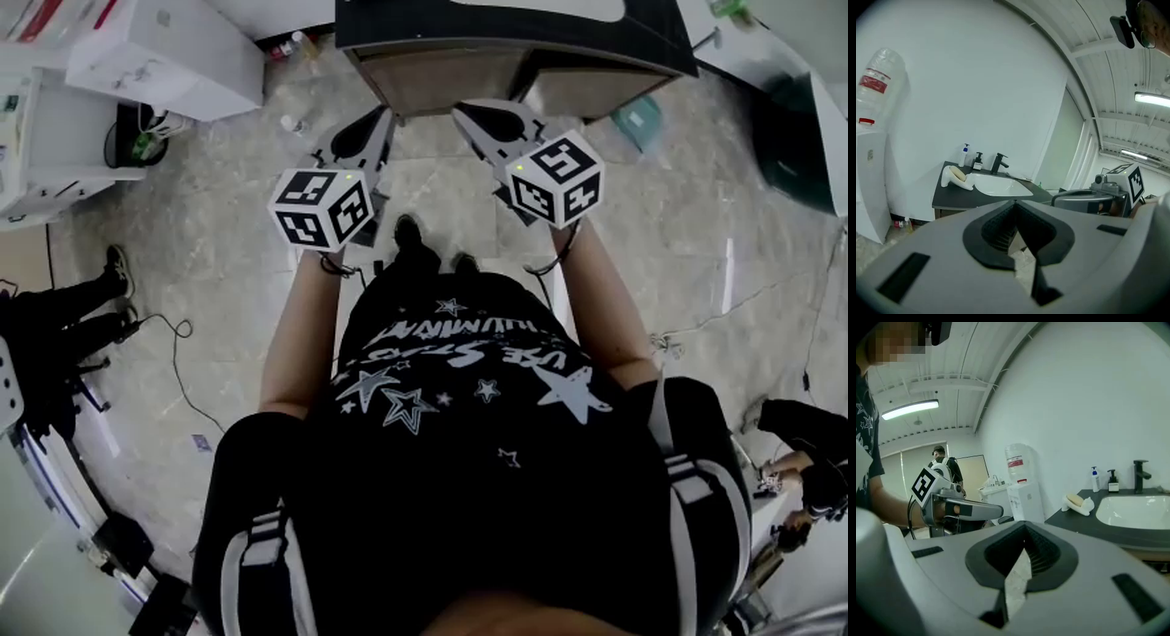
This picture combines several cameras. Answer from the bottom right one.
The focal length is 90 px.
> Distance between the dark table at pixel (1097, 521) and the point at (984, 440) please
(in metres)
About 2.87 m
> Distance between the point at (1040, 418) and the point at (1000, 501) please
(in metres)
About 1.32 m
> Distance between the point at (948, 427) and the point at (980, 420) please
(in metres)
About 1.17 m
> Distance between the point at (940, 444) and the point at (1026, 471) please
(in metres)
About 3.17 m
